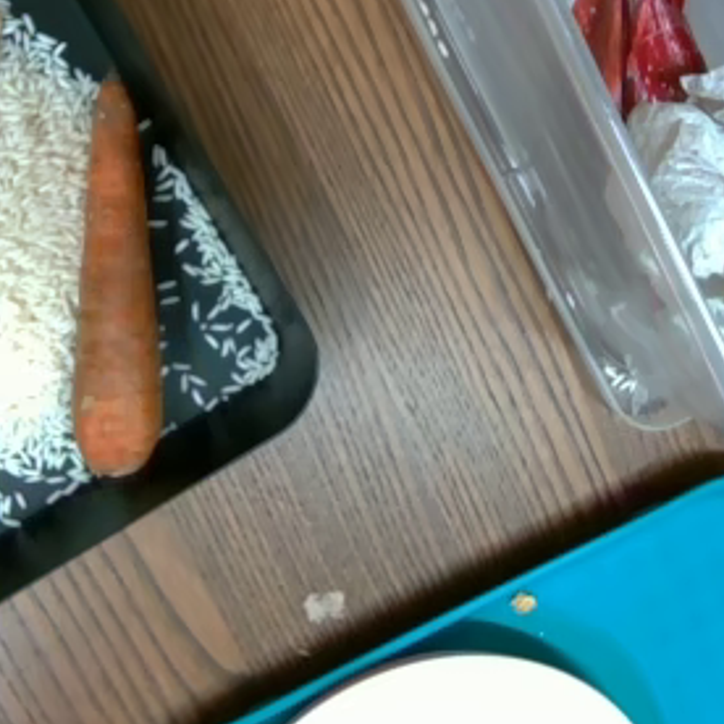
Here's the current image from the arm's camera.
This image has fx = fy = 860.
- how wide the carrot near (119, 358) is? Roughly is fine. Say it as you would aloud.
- Two centimetres
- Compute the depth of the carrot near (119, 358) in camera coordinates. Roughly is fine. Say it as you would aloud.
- Twenty-seven centimetres
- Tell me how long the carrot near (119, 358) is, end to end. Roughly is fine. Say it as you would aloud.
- Thirteen centimetres
